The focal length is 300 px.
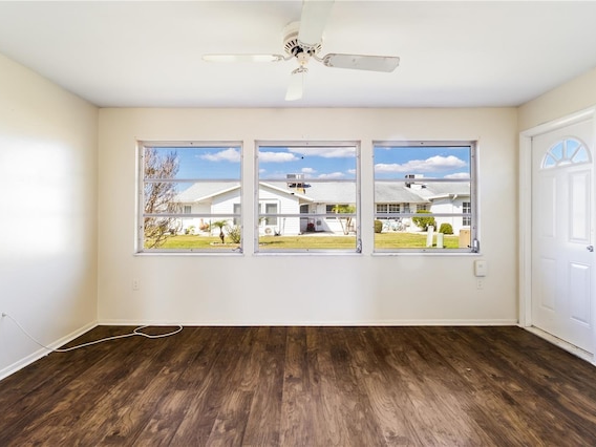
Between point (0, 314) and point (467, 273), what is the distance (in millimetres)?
4413

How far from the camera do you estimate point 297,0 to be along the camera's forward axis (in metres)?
1.74

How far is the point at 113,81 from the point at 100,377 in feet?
8.48

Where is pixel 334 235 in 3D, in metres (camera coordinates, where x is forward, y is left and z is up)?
(3.59, -0.45, -0.15)

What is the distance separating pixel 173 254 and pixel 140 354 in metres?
1.11

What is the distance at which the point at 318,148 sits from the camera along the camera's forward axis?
3.58 metres

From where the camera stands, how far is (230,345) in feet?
9.70

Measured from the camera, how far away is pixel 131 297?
353 cm

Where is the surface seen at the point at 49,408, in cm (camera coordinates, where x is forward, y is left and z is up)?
(204, 164, -123)

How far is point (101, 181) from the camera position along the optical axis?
3.55 meters

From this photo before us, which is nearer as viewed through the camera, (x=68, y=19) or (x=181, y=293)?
(x=68, y=19)

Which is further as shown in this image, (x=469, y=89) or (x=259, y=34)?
(x=469, y=89)

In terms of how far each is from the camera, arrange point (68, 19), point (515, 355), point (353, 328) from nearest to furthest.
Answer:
1. point (68, 19)
2. point (515, 355)
3. point (353, 328)

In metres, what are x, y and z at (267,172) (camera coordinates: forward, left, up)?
(3.60, 0.37, 0.61)

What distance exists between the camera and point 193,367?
8.33ft

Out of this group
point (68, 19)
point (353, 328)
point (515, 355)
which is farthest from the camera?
point (353, 328)

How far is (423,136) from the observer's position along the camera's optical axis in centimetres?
343

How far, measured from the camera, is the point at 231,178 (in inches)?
142

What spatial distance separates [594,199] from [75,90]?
4.95 m

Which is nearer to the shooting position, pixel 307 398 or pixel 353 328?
pixel 307 398

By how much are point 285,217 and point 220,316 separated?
137cm

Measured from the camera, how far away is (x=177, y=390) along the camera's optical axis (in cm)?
221

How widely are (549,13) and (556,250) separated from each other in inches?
87.6
